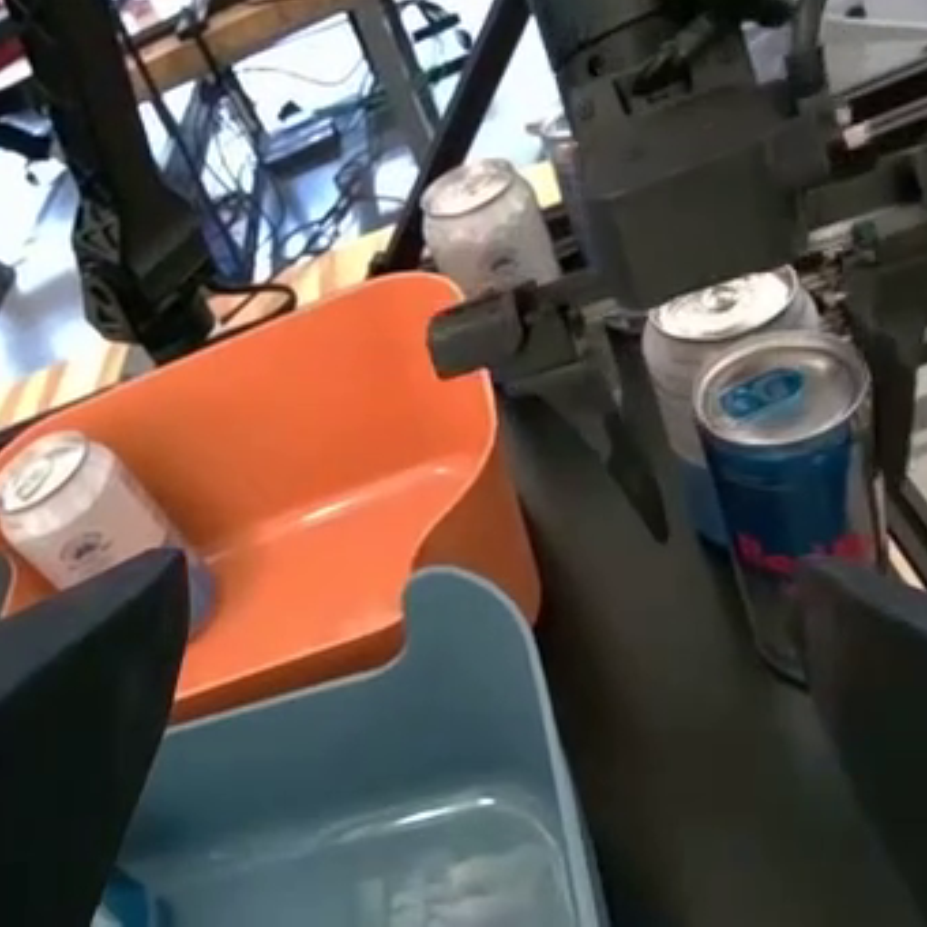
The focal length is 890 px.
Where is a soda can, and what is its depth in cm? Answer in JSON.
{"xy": [489, 235], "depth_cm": 46.6}
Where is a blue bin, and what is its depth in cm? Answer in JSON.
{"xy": [361, 802], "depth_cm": 36.9}
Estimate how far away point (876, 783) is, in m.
0.090
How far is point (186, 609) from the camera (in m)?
0.106
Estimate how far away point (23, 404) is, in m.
0.804
